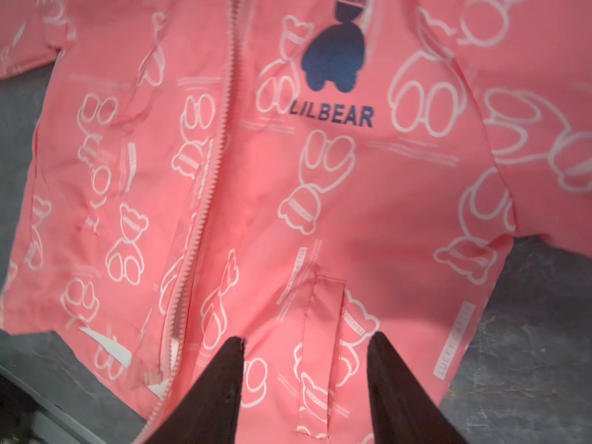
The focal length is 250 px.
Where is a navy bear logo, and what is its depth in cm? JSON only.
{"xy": [334, 57], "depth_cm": 16.7}
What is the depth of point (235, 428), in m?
0.09
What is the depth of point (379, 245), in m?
0.15
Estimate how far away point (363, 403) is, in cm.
15.4
